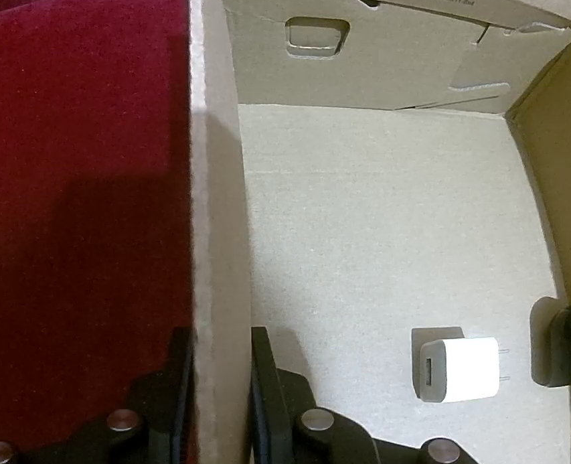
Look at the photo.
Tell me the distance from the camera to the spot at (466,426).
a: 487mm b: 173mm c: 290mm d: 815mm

b

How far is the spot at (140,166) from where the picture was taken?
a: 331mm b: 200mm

b

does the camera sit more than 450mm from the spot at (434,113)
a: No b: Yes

a

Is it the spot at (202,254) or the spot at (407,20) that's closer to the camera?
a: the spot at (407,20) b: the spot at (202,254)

b

